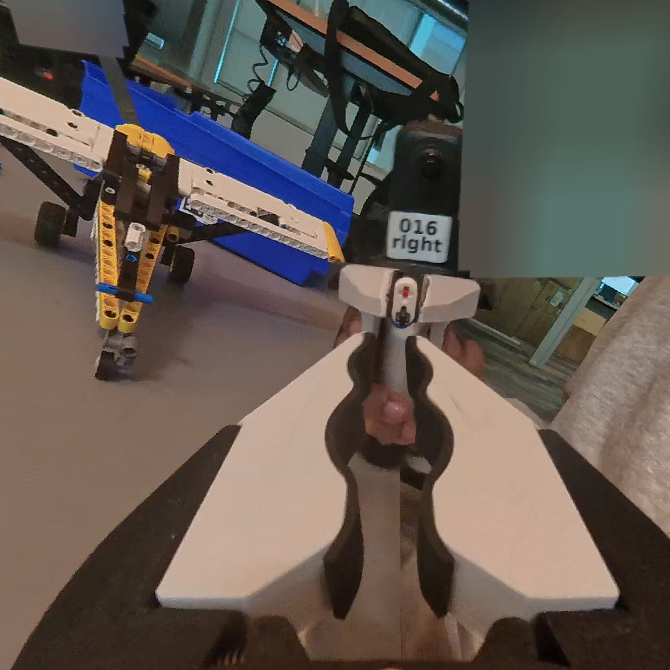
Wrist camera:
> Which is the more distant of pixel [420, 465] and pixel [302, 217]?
pixel [302, 217]
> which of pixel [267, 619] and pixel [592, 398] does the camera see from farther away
pixel [592, 398]
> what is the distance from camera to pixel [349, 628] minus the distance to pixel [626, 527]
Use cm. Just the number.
11.2
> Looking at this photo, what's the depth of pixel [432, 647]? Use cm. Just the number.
17.9
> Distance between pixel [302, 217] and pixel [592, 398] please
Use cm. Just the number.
26.0
